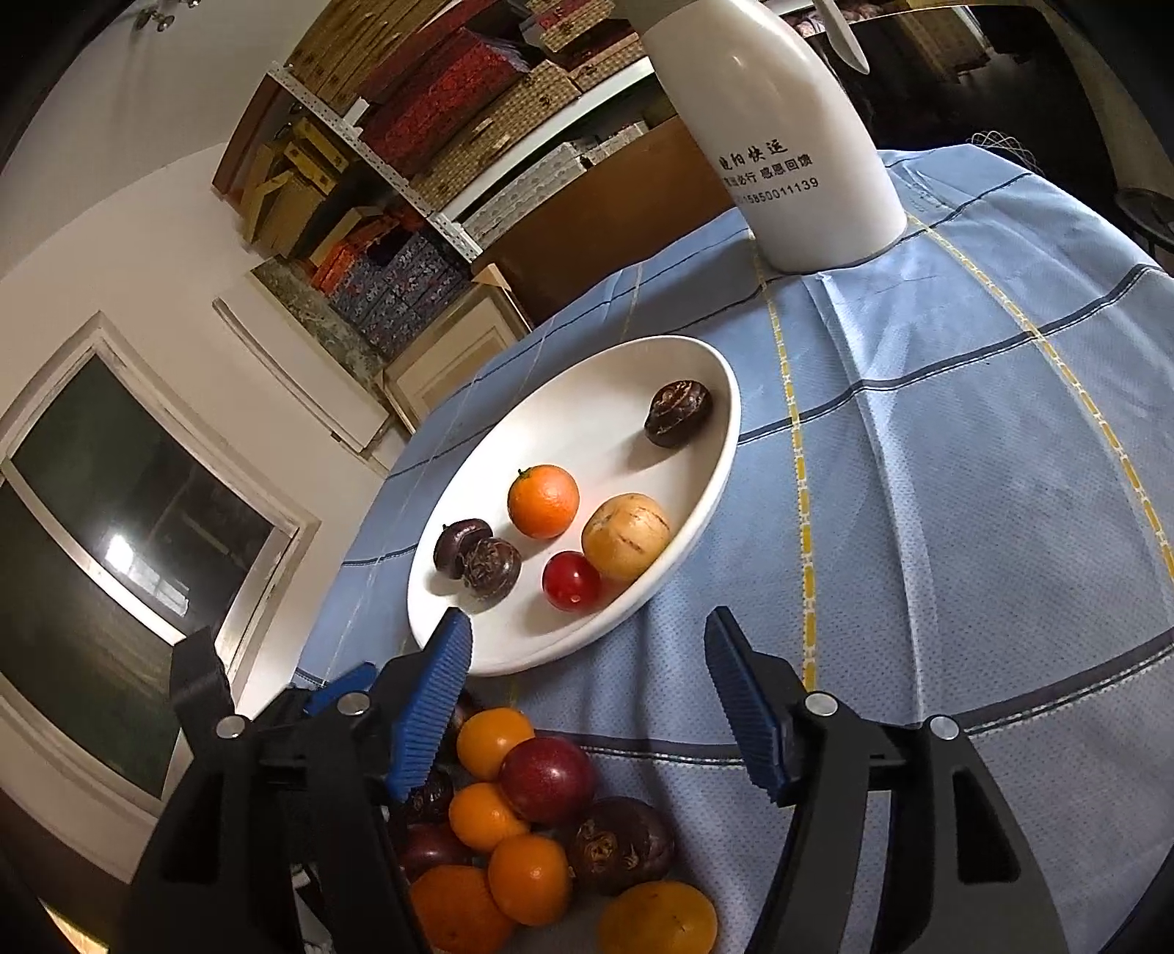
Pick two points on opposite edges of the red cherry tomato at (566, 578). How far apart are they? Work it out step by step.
Physical span ≈ 2.9 cm
Edges: (550, 559), (589, 606)
Span in pixels = √((589 − 550)² + (606 − 559)²) = 61 px
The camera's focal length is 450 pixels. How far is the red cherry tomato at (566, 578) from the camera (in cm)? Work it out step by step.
Depth = focal length × physical span / span in pixels = 450 × 2.9 / 61 = 21.4 cm
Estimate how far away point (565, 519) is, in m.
0.265
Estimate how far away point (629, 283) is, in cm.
53.0
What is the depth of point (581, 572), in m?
0.211
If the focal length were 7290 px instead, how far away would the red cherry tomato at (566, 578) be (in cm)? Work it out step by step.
Depth = focal length × physical span / span in pixels = 7290 × 2.9 / 61 = 346.6 cm
